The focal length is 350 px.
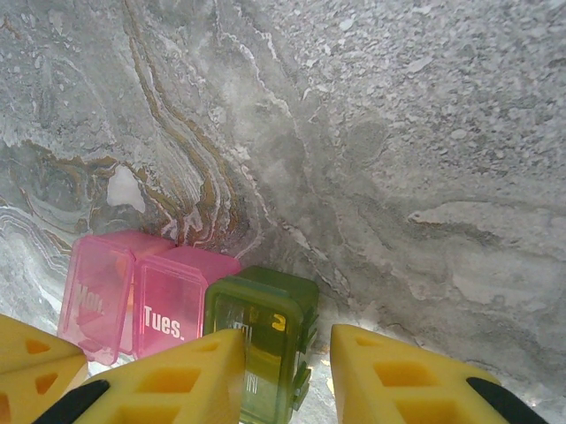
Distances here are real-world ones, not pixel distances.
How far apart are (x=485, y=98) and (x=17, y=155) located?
0.647 ft

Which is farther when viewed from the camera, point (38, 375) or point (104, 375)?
point (38, 375)

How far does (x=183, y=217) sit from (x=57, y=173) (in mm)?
73

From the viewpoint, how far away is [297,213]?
0.356 ft

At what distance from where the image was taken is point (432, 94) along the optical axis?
0.088 meters

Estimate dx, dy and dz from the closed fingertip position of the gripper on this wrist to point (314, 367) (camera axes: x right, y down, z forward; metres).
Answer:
(0.009, 0.016, 0.021)

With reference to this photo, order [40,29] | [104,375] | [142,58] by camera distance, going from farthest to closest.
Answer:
[40,29], [142,58], [104,375]

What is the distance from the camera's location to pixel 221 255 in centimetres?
12.0

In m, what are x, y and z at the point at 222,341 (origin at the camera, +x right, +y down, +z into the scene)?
(-0.015, 0.030, 0.081)

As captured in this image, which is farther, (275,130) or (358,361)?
(275,130)

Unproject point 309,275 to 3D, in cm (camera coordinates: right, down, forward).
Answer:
(0.8, 2.0, 11.0)

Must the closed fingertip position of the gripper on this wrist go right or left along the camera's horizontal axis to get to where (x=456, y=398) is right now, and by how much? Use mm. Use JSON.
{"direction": "right", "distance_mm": 28}

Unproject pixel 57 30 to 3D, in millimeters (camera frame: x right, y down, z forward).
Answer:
(-94, -76, 142)

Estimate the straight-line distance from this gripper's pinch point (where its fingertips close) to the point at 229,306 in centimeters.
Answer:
1.9

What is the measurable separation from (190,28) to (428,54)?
0.252 ft

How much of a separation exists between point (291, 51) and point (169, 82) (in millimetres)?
47

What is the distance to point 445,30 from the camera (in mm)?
85

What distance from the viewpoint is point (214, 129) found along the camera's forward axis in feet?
0.384

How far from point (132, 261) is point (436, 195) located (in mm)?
93

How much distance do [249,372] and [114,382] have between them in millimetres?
39

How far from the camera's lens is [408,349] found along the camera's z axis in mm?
75

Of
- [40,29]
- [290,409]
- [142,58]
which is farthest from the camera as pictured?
[40,29]

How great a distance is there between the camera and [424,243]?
9.4 centimetres

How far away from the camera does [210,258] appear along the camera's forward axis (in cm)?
11.6

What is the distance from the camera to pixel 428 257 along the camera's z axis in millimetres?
94

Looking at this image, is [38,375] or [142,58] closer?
[38,375]

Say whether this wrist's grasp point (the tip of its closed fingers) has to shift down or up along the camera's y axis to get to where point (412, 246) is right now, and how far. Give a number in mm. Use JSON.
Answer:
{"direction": "up", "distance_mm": 26}
